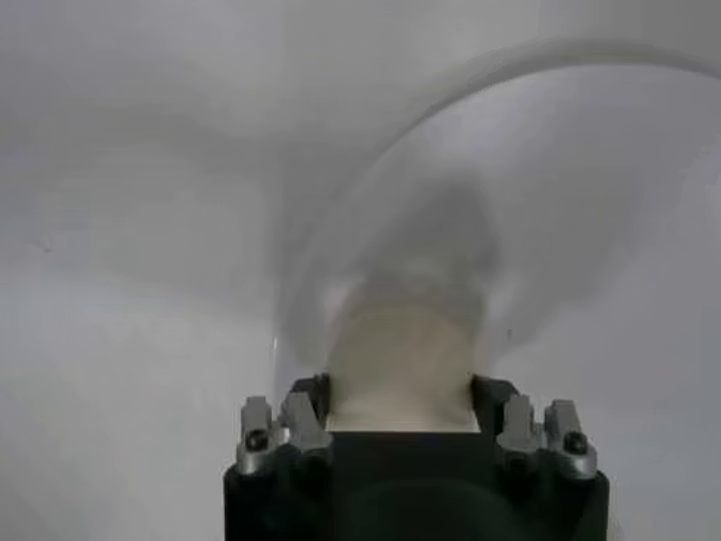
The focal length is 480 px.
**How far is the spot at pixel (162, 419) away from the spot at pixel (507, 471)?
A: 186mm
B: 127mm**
A

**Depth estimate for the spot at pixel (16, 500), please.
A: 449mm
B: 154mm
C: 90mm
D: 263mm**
D

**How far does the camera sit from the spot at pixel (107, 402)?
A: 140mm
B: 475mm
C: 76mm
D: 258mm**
D

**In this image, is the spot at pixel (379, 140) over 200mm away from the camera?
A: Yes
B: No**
A

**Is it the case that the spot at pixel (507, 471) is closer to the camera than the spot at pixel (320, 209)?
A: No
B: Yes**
B

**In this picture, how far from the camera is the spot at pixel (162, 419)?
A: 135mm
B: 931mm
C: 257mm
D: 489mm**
C

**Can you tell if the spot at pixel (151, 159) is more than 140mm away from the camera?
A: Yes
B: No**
A

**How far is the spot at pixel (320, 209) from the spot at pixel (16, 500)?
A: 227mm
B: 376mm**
A

